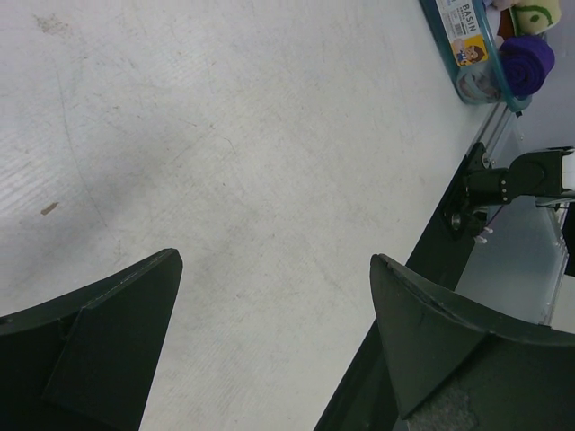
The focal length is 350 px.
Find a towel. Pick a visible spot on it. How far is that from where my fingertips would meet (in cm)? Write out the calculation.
Where the fingertips would meet: pixel (273, 260), depth ≈ 14.9 cm
Towel: pixel (527, 58), depth ≈ 51.2 cm
Ahead = object depth - fingertip depth = 51.2 - 14.9 = 36.3 cm
Right of the fingertips ≈ 36.0 cm
Down from the fingertips ≈ -25.3 cm
Distance = sqrt(ahead^2 + right^2 + down^2) = sqrt(36.3^2 + 36.0^2 + (-25.3)^2) = 57.0 cm
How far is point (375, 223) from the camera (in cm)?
46.5
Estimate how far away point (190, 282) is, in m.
0.31
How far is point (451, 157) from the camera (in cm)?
59.3
